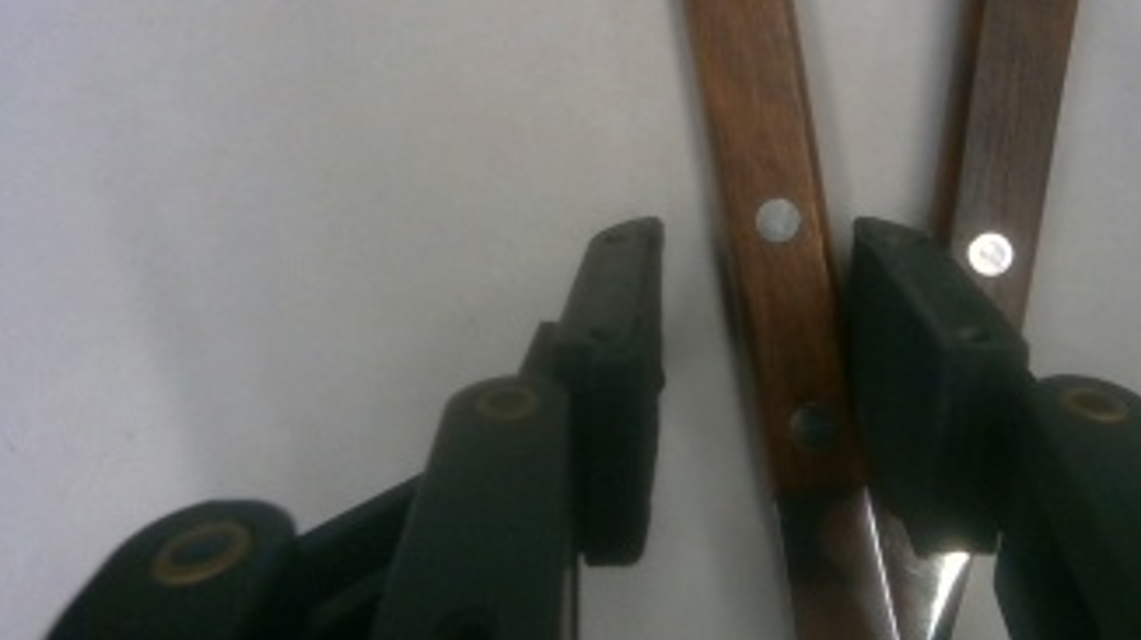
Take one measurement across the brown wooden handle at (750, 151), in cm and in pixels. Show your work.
Actual span ≈ 1.3 cm
Endpoints: (716, 157), (812, 141)
Span in the image = √((812 - 716)² + (157 - 141)²) = 97 px
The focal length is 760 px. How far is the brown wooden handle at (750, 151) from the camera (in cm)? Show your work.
Depth = focal length × actual span / span in the image = 760 × 1.3 / 97 = 10.2 cm
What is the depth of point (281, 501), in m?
0.115
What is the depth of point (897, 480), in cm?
7.7
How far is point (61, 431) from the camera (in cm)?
11.7
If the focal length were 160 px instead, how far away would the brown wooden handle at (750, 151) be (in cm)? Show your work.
Depth = focal length × actual span / span in the image = 160 × 1.3 / 97 = 2.1 cm
